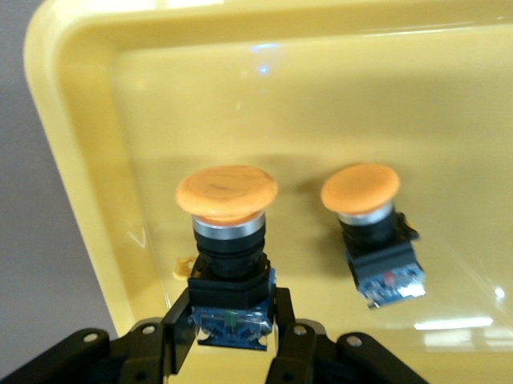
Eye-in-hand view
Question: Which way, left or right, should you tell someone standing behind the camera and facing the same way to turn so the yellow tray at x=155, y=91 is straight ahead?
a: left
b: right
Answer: a

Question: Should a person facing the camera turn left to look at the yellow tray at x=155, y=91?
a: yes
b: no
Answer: b

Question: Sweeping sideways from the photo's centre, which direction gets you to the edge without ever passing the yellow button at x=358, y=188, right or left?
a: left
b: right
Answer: a

